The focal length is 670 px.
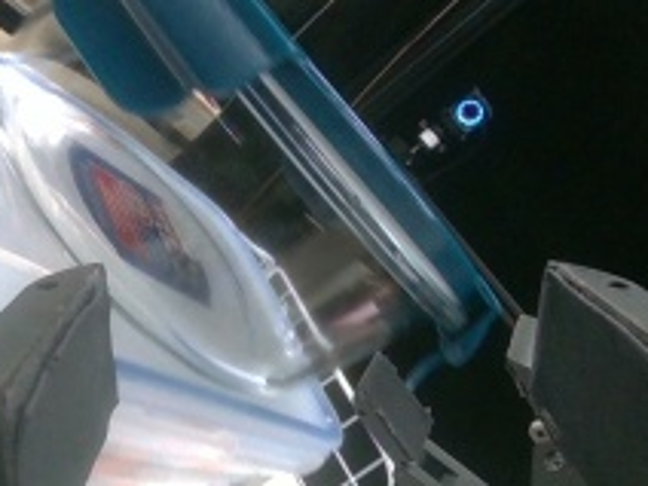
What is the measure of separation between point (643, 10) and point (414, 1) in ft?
1.472

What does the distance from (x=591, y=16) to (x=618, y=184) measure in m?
0.376

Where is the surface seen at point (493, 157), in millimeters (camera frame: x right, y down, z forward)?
(352, -179, 1446)

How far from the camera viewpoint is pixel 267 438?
0.195m

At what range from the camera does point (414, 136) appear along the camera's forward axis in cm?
152.9

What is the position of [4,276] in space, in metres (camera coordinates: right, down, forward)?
(-0.059, 0.006, 0.118)

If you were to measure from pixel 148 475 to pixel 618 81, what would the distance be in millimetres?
1400

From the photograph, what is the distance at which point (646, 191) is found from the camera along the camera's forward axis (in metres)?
1.294

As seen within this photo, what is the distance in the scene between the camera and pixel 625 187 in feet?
4.302

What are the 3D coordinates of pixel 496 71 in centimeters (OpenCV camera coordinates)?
(36.6, -36.7, 148.1)

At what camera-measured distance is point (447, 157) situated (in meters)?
1.493

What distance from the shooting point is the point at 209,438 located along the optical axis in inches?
6.95

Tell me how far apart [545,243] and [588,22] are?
1.563 ft

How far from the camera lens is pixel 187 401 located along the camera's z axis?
16.4cm

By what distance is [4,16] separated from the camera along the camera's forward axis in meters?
1.052

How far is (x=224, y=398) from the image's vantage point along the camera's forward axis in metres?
0.178
